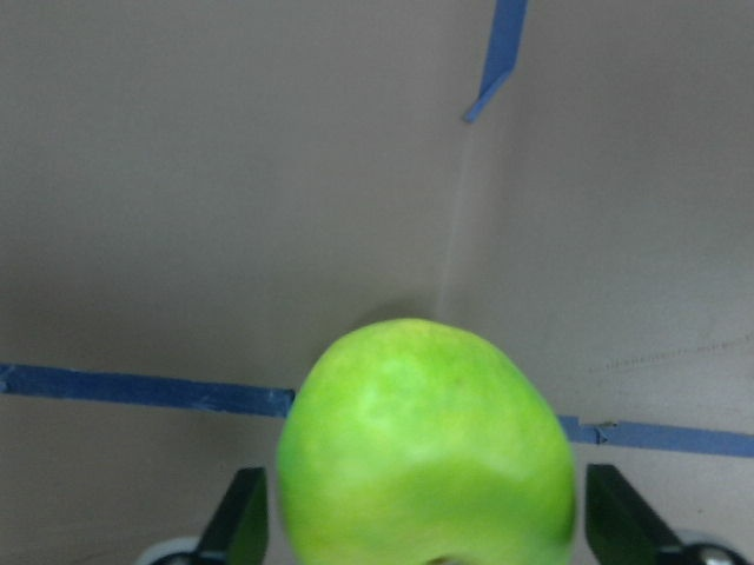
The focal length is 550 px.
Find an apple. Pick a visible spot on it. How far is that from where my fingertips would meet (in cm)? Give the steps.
Where the fingertips would meet: at (422, 480), depth ≈ 16.0 cm
Apple: at (422, 453), depth ≈ 14.0 cm
Ahead = object depth - fingertip depth = 14.0 - 16.0 = -2.0 cm
Right of the fingertips ≈ -0.2 cm
Down from the fingertips ≈ -1.4 cm
Straight-line distance = √(ahead² + right² + down²) = √((-2.0)² + (-0.2)² + (-1.4)²) = 2.4 cm
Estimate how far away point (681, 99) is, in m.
0.182
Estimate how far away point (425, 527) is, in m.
0.139
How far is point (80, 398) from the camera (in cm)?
17.4
